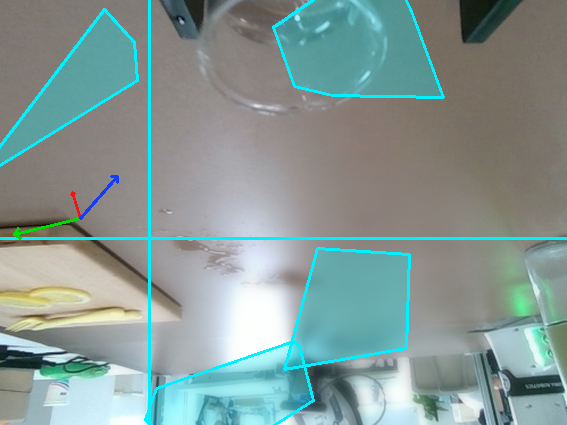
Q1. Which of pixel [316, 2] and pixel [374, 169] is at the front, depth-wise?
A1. pixel [316, 2]

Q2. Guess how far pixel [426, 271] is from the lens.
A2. 54 cm

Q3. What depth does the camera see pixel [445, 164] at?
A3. 29 cm

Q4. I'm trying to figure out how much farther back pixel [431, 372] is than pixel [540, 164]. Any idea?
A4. 218 cm

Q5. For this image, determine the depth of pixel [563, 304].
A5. 44 cm

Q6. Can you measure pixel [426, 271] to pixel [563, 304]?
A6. 15 cm

